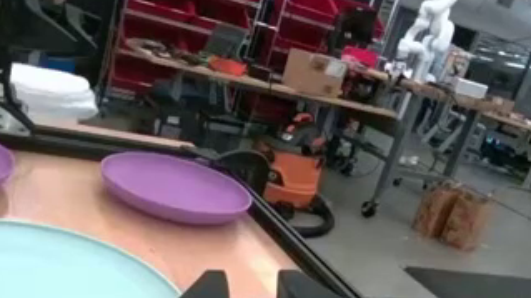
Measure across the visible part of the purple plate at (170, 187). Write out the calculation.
True span ≈ 18.9 cm
Edge pixels: (101, 171), (248, 208)
Span in the image = √((248 - 101)² + (208 - 171)²) = 152 px
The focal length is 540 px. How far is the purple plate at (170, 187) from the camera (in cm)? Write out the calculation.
Distance = focal length × true span / span in the image = 540 × 18.9 / 152 = 67.1 cm
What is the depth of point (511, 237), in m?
4.507
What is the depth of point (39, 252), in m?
0.456
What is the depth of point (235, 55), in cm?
381.7
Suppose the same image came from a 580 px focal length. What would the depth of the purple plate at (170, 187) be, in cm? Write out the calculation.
Distance = focal length × true span / span in the image = 580 × 18.9 / 152 = 72.1 cm
